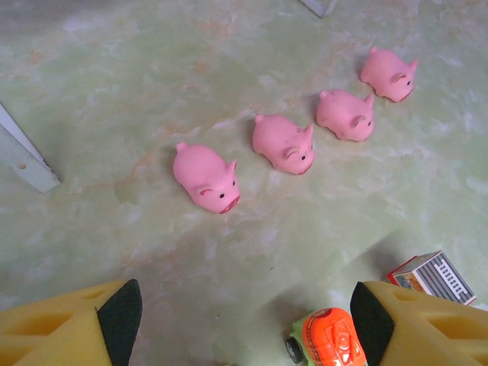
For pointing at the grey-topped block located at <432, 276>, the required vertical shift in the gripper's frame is down.
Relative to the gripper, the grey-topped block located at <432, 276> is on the right.
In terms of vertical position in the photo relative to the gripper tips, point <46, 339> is further down.
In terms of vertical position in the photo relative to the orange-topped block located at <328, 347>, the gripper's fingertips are further up.
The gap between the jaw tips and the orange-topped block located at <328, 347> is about 7.6 centimeters.
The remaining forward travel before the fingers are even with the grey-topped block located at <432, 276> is 5.0 centimeters.
